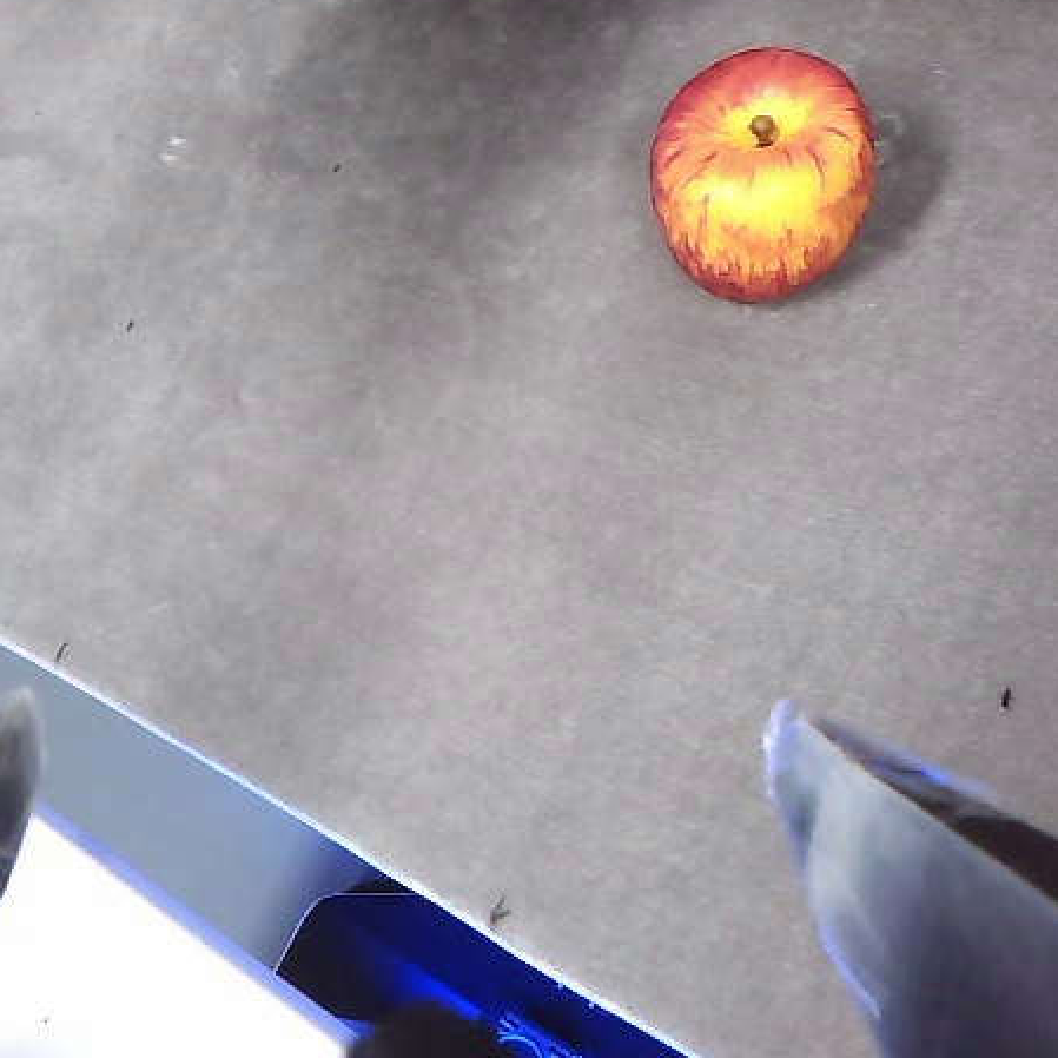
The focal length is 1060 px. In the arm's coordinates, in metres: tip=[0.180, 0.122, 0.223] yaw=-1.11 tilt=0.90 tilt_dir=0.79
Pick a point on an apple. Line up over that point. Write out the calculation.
Apple: at (764, 175)
Going straight down, the gripper lands at: (675, 925)
Offset right in the image: about 0.058 m
Offset up in the image: about 0.205 m
Image right, in the arm's axes = (cos(yaw), sin(yaw)) = (cos(-1.11), sin(-1.11)) = (0.445, -0.896)
Image up, in the arm's axes = (-sin(yaw), cos(yaw)) = (0.896, 0.445)
Move = offset right * image right + offset up * image up = 0.058 * (0.445, -0.896) + 0.205 * (0.896, 0.445) = (0.209, 0.039) m
Goal = tip + move = (0.180, 0.122) + (0.209, 0.039) = (0.389, 0.161) m
Length of the move = sqrt(0.209^2 + 0.039^2) = 0.213 m
Lined up to begin with (within 0.02 m)? 0.213 >= 0.02, so no
